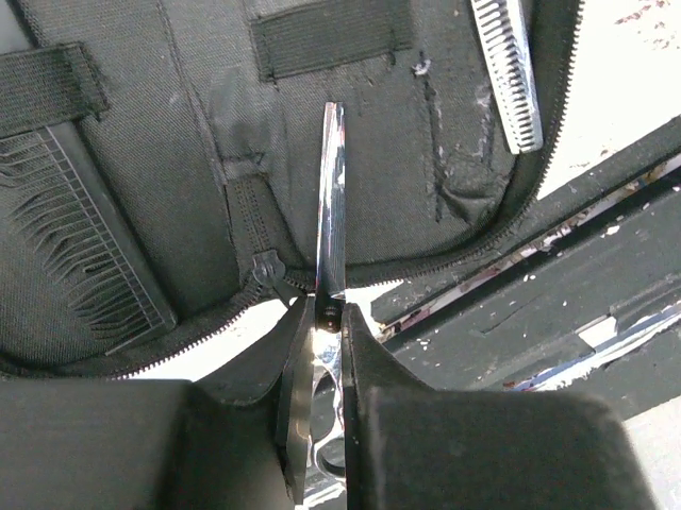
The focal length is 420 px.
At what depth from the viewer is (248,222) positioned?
13.8cm

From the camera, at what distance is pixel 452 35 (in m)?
0.12

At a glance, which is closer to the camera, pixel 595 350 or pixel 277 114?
pixel 277 114

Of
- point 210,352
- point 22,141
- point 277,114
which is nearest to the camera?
point 22,141

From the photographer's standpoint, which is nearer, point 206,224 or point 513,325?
point 206,224

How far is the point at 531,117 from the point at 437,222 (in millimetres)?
44

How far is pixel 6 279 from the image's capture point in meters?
0.11

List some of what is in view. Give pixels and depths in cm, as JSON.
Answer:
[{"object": "black base rail", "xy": [553, 307], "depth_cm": 18.2}, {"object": "toothed silver scissors blade", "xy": [509, 64], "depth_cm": 11.7}, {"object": "black comb", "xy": [85, 245], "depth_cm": 12.0}, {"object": "open black zip case", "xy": [160, 128], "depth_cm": 11.8}]

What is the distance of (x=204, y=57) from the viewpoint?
11.6cm

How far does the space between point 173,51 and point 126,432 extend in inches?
4.38

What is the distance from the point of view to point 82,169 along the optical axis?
0.11 m

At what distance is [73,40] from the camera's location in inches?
4.00

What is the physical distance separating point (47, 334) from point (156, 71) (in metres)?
0.08

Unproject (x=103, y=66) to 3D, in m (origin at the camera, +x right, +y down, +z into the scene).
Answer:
(-0.061, -0.050, 0.106)

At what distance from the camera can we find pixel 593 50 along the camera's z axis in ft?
0.41

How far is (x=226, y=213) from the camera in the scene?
136 mm

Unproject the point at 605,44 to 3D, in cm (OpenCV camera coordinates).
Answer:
(8.0, -6.6, 12.6)

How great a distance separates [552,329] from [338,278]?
112mm
